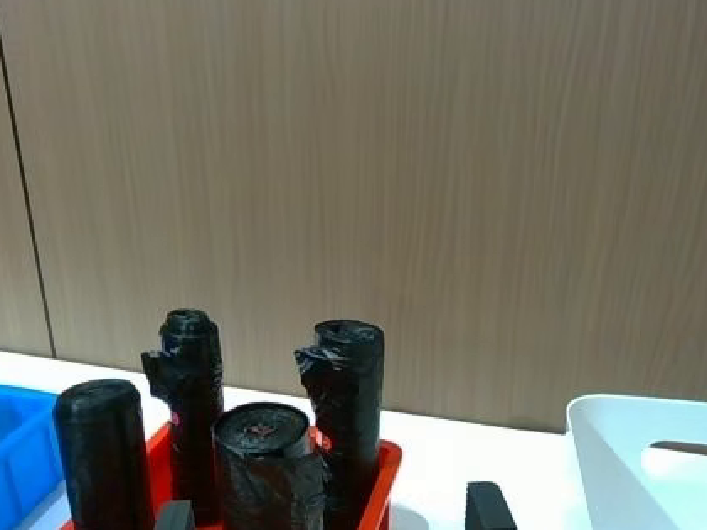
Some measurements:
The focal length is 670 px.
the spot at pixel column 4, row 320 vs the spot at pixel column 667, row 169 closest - the spot at pixel column 667, row 169
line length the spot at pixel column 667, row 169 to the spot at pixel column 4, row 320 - 698 millimeters
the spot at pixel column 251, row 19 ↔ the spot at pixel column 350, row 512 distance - 408 millimeters
